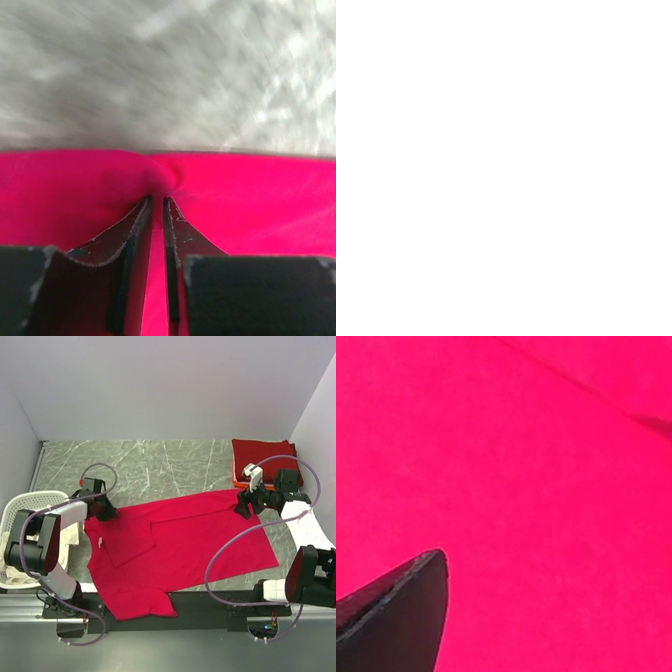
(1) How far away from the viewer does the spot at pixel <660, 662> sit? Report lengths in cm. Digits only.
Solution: 25.1
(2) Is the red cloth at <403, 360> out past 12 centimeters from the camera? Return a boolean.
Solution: True
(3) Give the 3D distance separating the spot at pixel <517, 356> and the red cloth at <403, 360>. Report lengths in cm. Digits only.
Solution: 5.1
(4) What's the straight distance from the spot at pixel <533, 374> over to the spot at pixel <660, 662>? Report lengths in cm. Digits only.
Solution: 13.5
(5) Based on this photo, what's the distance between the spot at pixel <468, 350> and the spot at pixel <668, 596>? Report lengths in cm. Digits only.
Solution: 13.7
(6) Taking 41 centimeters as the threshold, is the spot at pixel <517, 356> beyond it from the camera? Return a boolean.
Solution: False
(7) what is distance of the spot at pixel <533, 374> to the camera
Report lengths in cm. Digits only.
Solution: 25.8
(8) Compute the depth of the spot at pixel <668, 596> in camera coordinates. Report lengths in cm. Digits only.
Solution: 24.9
